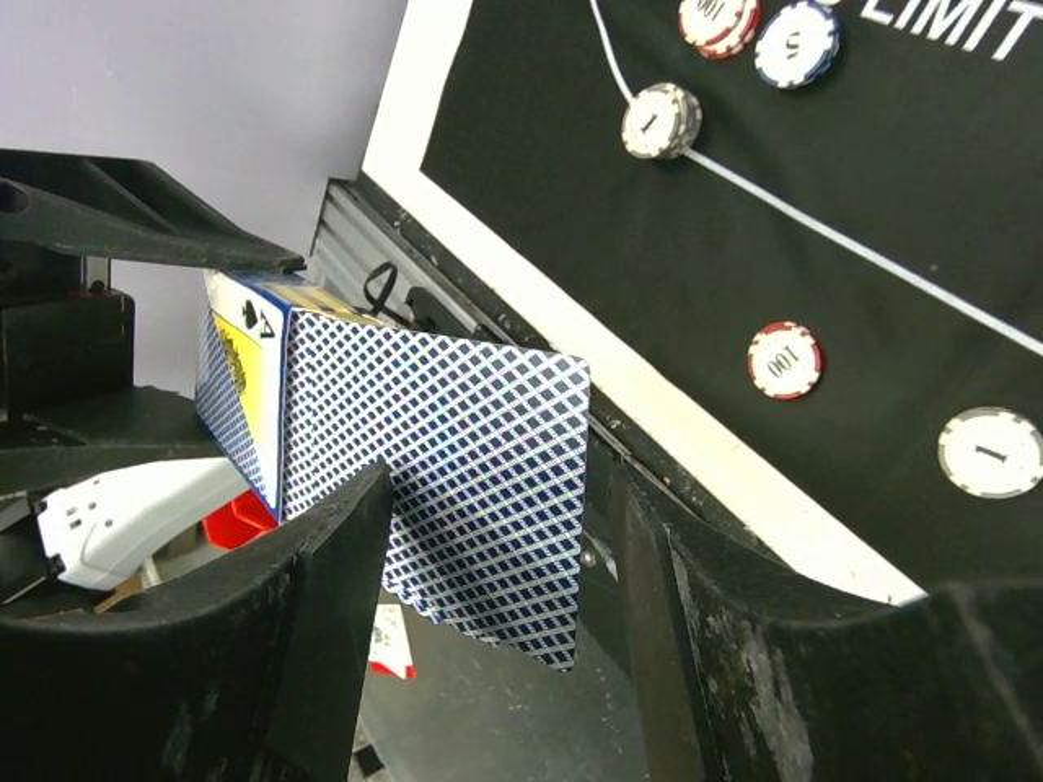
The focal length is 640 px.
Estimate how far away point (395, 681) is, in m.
0.682
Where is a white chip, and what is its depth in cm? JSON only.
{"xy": [990, 448], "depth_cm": 28.3}
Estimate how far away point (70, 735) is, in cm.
4.9
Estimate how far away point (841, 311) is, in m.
0.331
